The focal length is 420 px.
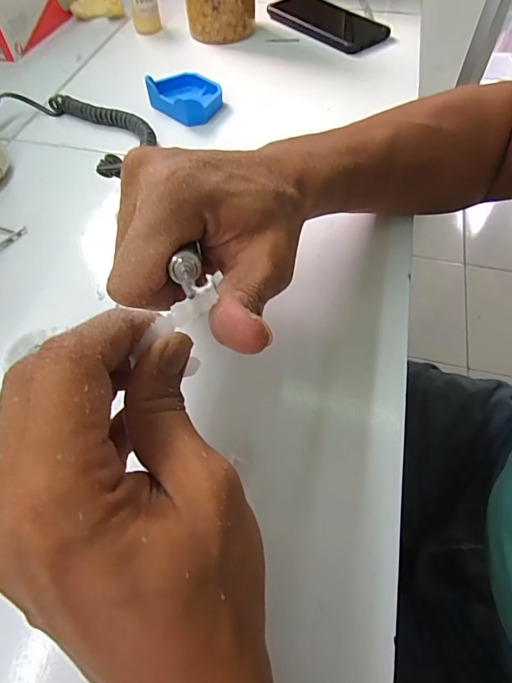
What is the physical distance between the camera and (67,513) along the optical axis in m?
0.111

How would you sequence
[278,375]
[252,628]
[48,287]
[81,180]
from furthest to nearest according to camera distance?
[81,180] → [48,287] → [278,375] → [252,628]

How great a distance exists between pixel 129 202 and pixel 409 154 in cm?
19.4

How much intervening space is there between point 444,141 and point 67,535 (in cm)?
32.1

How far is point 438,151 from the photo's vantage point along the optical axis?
11.49 inches

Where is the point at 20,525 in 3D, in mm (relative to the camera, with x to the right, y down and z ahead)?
(-61, 48, 109)

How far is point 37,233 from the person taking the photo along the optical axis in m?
0.347

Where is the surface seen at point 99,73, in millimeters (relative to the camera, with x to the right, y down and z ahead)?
(-187, -321, 496)

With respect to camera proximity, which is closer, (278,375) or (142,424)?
(142,424)

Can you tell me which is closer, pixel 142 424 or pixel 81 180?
pixel 142 424

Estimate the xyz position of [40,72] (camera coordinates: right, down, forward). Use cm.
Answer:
(-26.3, -32.9, 50.5)

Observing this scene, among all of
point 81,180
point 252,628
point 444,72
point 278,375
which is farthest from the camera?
point 444,72

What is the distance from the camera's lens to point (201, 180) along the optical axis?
0.183 metres

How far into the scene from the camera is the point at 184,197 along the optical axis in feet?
0.580

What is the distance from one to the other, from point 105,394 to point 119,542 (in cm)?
4.3

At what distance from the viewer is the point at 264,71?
528mm

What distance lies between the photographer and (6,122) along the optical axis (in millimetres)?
444

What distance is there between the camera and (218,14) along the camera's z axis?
0.510 metres

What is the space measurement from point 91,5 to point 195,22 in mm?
173

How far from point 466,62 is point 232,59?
1173 mm

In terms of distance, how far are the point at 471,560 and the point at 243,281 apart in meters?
0.365

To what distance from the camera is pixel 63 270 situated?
1.064ft

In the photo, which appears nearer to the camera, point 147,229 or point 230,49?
point 147,229
